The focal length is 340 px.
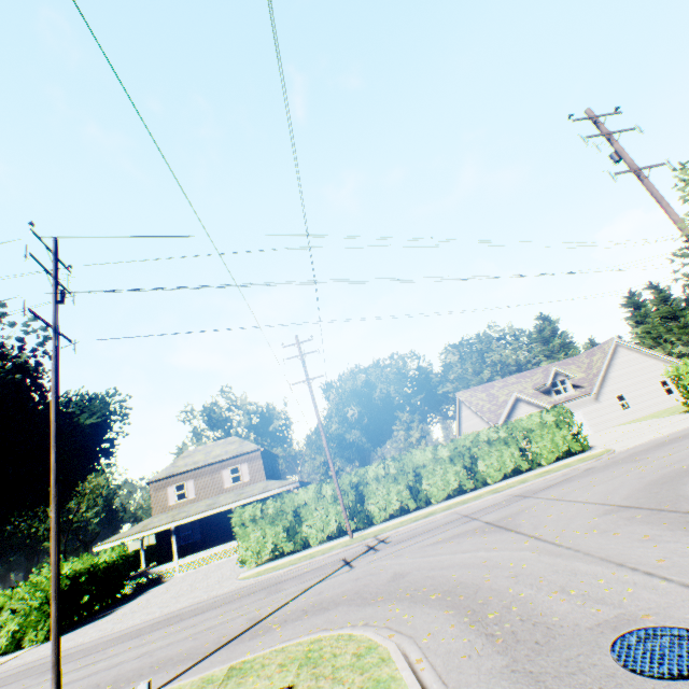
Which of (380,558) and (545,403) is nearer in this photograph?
(380,558)

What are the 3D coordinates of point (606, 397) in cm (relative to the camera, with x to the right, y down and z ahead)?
(2518, 512, 3309)

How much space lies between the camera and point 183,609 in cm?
1454

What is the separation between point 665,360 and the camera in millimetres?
34688

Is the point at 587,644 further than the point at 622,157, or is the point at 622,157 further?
the point at 622,157

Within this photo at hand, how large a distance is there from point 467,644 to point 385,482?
15.1 m

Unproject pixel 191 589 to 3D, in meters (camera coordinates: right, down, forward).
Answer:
(-8.50, 13.56, 19.08)

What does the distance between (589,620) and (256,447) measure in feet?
101

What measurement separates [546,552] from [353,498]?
13312mm

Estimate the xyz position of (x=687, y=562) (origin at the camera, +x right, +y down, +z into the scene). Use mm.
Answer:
(5844, 3715, 5871)

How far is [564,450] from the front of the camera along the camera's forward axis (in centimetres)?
2162

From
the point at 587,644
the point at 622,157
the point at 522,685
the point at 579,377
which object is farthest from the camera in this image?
the point at 579,377

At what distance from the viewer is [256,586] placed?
1455 centimetres

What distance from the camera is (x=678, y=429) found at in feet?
62.7

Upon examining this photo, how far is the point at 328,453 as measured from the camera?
1958 centimetres

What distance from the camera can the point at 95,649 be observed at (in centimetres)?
1283

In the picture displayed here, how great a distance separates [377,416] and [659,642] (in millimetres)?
69567

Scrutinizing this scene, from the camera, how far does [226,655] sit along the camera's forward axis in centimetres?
841

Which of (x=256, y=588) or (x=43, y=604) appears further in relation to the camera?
(x=43, y=604)

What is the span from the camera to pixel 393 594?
866 cm

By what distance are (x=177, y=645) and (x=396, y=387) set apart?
70.2 m

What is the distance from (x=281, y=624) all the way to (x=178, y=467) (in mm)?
27613

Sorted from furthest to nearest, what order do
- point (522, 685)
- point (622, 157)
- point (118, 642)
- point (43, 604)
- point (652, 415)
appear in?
1. point (652, 415)
2. point (43, 604)
3. point (118, 642)
4. point (622, 157)
5. point (522, 685)
